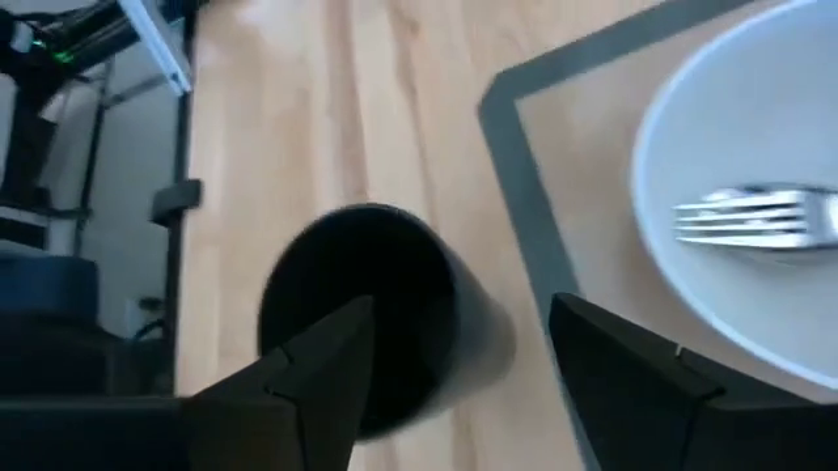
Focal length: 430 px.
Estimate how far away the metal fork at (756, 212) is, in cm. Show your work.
True size ≈ 2.8 cm
Edges: (756, 187), (756, 247)
Apparent size = 247 − 187 = 60 px
Distance = focal length × true size / apparent size = 430 × 2.8 / 60 = 20.1 cm
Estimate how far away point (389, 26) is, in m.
0.33
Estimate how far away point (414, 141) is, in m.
0.29
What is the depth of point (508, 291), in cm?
24.4
